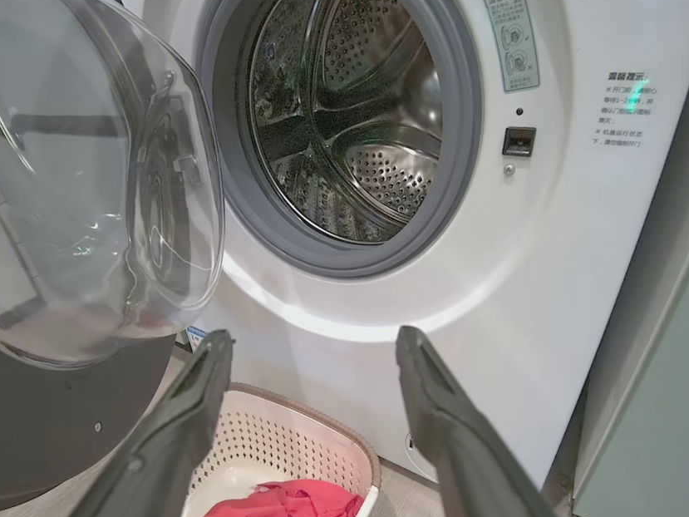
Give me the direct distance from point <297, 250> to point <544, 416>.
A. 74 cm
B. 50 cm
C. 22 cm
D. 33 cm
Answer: D
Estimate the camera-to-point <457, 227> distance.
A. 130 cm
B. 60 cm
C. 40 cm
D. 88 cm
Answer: C
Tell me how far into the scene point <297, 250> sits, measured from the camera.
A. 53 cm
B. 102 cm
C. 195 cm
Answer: A
